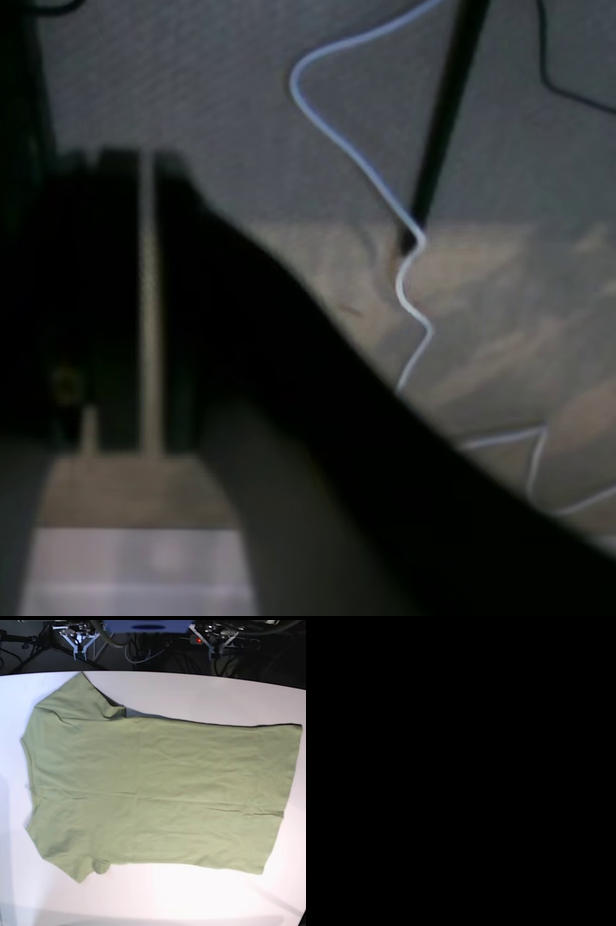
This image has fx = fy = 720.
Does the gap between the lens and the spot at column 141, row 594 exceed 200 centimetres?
no

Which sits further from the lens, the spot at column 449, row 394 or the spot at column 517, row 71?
the spot at column 449, row 394

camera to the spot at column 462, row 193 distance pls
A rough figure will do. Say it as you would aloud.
eighty-one centimetres

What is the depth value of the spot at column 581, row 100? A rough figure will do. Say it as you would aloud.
seventy-seven centimetres

